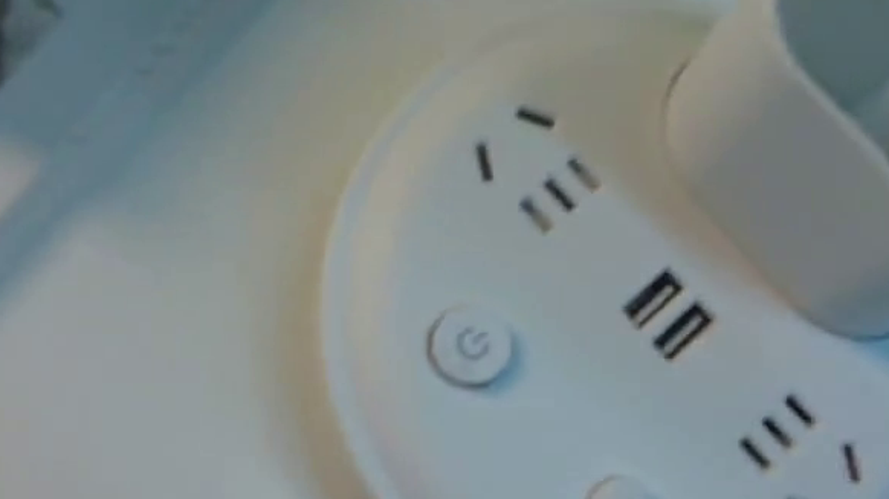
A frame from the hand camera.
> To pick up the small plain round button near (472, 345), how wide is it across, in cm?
approx. 1.6 cm
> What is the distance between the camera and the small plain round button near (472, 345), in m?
approx. 0.256 m
